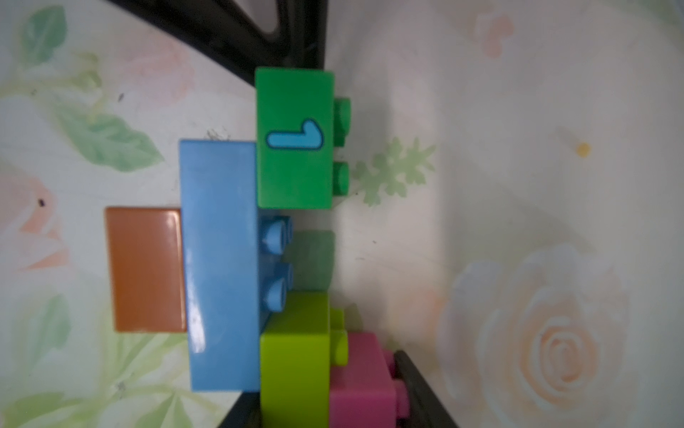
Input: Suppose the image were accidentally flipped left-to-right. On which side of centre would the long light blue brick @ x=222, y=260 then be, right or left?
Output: right
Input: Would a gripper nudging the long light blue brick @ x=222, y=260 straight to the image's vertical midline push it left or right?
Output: right
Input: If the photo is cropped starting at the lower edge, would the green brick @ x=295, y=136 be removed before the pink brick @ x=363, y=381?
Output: no
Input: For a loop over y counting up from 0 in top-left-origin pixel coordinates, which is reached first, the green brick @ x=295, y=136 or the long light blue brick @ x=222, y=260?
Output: the green brick
